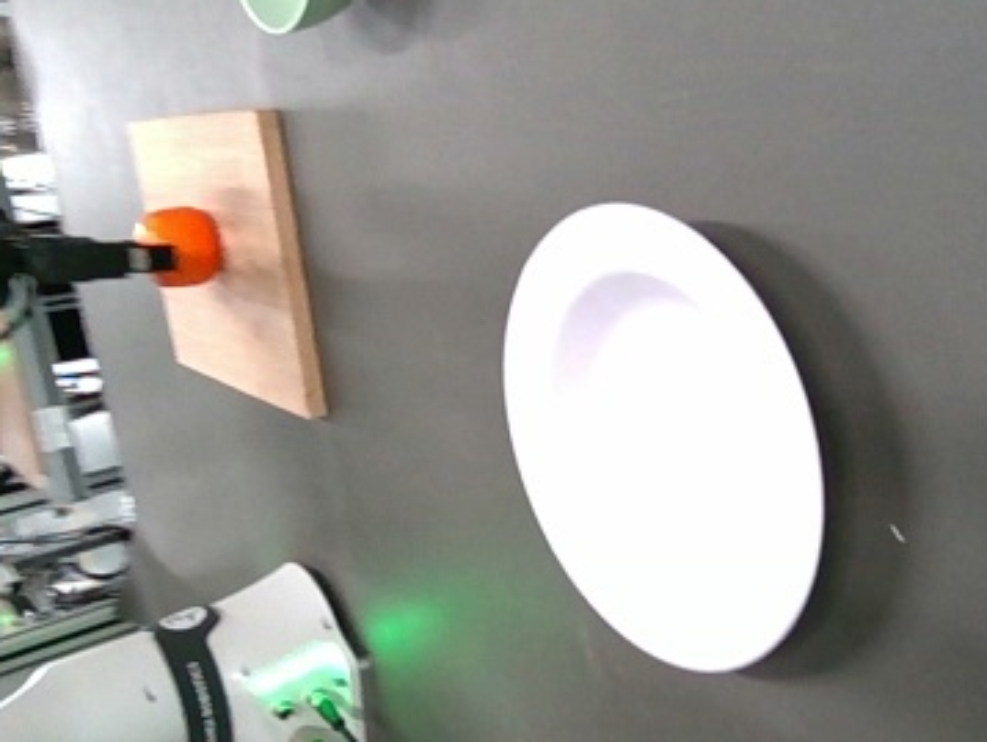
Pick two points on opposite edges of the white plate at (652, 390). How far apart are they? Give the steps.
Actual span ≈ 21.3 cm
Edge pixels: (588, 211), (740, 667)
Span in the image = √((740 − 588)² + (667 − 211)²) = 481 px
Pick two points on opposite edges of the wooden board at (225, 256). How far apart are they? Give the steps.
Actual span ≈ 23.3 cm
Edge pixels: (203, 117), (248, 392)
Span in the image = √((248 − 203)² + (392 − 117)²) = 279 px
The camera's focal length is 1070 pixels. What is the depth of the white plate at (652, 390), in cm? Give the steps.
Depth = focal length × actual span / span in the image = 1070 × 21.3 / 481 = 47.4 cm
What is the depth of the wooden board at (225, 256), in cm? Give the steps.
Depth = focal length × actual span / span in the image = 1070 × 23.3 / 279 = 89.4 cm
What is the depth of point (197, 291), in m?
0.98
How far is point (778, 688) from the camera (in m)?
0.51
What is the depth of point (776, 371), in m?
0.41
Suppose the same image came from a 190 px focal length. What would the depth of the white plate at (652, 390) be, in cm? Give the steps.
Depth = focal length × actual span / span in the image = 190 × 21.3 / 481 = 8.4 cm
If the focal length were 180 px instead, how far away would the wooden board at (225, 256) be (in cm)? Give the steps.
Depth = focal length × actual span / span in the image = 180 × 23.3 / 279 = 15.0 cm
